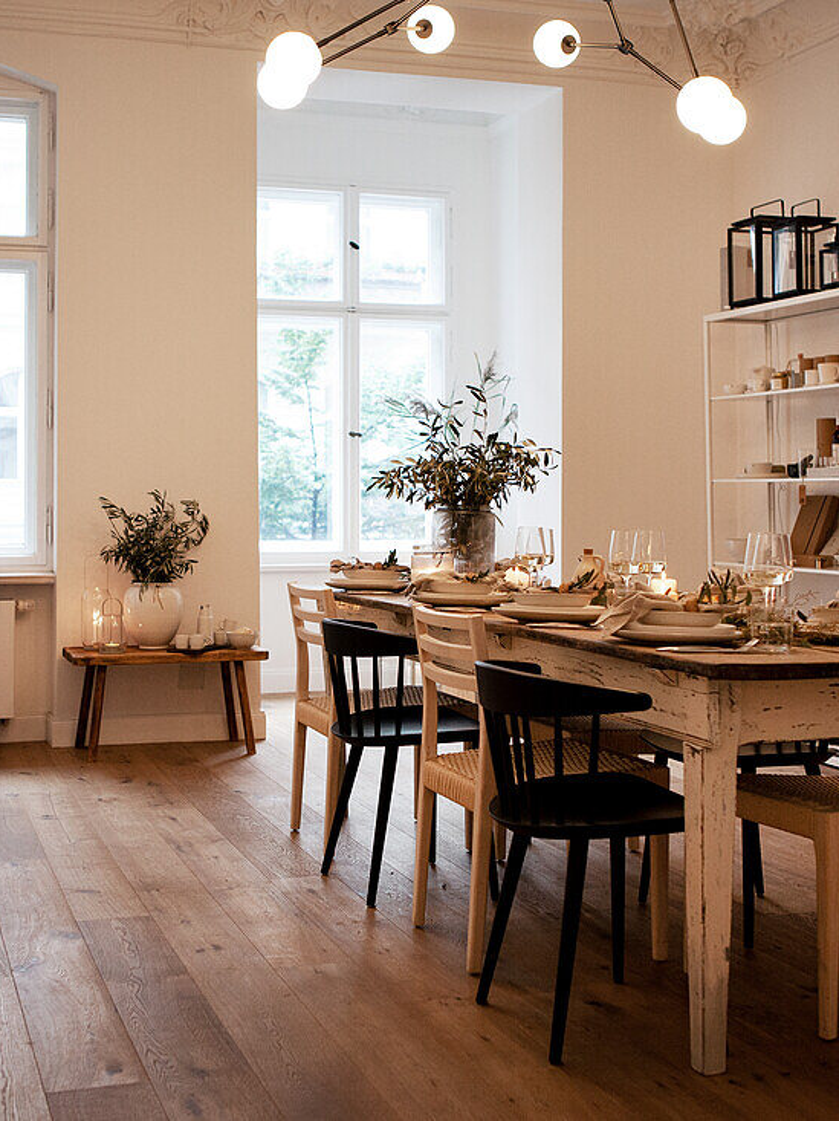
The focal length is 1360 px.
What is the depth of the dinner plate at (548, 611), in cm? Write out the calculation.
Endpoints: (492, 610), (601, 614)
Physical size ≈ 26.1 cm
Apparent size = √((601 − 492)² + (614 − 610)²) = 109 px
Distance from the camera = focal length × physical size ÷ apparent size = 1360 × 26.1 ÷ 109 = 325.7 cm
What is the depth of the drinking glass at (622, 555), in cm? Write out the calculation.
Endpoints: (622, 529), (618, 587)
Physical size ≈ 14.8 cm
Apparent size = √((622 − 618)² + (587 − 529)²) = 58 px
Distance from the camera = focal length × physical size ÷ apparent size = 1360 × 14.8 ÷ 58 = 347.0 cm
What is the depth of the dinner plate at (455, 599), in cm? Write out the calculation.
Endpoints: (412, 596), (508, 598)
Physical size ≈ 26.6 cm
Apparent size = √((508 − 412)² + (598 − 596)²) = 96 px
Distance from the camera = focal length × physical size ÷ apparent size = 1360 × 26.6 ÷ 96 = 376.8 cm
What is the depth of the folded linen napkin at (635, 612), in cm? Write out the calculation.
Endpoints: (596, 628), (674, 600)
Physical size ≈ 17.4 cm
Apparent size = √((674 − 596)² + (628 − 600)²) = 83 px
Distance from the camera = focal length × physical size ÷ apparent size = 1360 × 17.4 ÷ 83 = 285.1 cm
